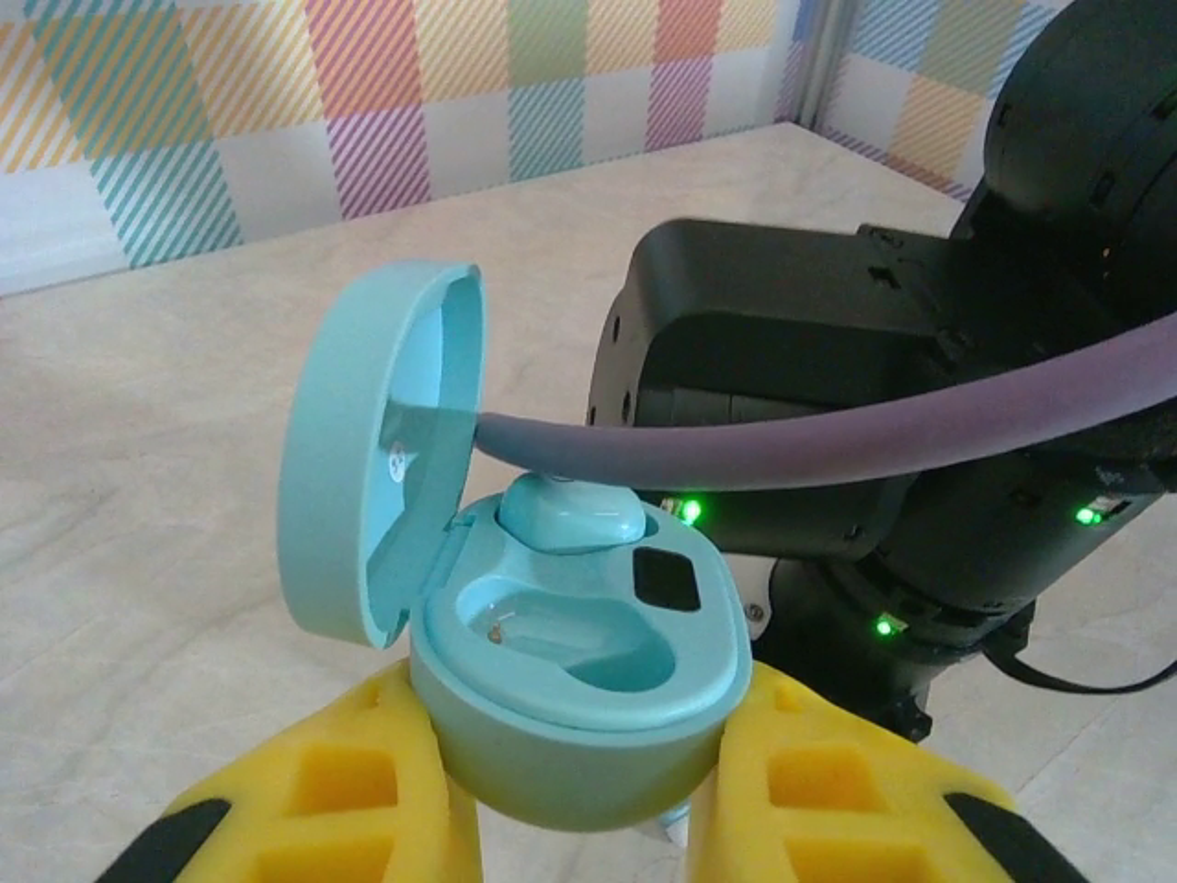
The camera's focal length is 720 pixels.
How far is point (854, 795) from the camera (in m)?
0.07
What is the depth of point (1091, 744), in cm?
31.8
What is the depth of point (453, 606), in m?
0.09
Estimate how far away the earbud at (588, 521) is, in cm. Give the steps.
Real span ≈ 2.1 cm
Opposite edges: (501, 507), (644, 530)
Span in the image = √((644 - 501)² + (530 - 507)²) = 145 px
Distance = focal length × real span / span in the image = 720 × 2.1 / 145 = 10.4 cm
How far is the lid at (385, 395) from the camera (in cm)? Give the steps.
Real span ≈ 4.5 cm
Opposite edges: (348, 639), (406, 263)
Span in the image = √((406 - 348)² + (639 - 263)²) = 380 px
Distance = focal length × real span / span in the image = 720 × 4.5 / 380 = 8.5 cm
